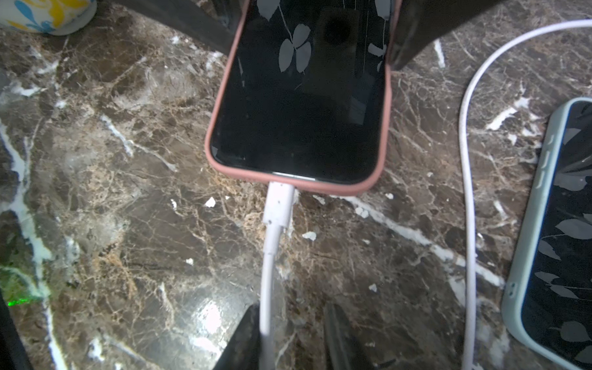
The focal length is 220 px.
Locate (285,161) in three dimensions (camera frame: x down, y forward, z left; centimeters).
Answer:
(-0.8, 8.5, 0.4)

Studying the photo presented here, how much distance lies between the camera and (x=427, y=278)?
125 millimetres

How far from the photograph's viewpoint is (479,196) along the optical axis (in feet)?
0.446

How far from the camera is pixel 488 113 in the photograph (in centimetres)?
15.1

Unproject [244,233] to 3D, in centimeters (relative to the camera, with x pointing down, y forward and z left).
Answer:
(2.9, 13.8, 3.2)

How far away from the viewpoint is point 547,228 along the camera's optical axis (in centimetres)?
11.9

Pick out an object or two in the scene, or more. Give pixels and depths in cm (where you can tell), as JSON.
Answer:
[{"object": "pink-cased phone", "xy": [303, 96], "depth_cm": 9.1}, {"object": "mint-cased phone", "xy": [565, 239]}]

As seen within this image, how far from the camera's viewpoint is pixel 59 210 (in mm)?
149

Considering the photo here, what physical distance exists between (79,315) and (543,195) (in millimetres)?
276

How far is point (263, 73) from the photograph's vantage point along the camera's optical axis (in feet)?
0.300

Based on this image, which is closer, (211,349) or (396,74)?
(211,349)

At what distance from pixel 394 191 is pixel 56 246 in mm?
223

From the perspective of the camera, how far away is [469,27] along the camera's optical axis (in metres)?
0.173

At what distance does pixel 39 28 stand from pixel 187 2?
0.715 feet

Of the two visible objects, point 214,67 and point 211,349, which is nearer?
point 211,349

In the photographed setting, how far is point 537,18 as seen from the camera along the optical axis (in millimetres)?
170

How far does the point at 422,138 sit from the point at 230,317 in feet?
0.519

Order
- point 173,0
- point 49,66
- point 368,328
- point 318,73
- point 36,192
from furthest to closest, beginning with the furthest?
point 49,66 → point 36,192 → point 368,328 → point 318,73 → point 173,0
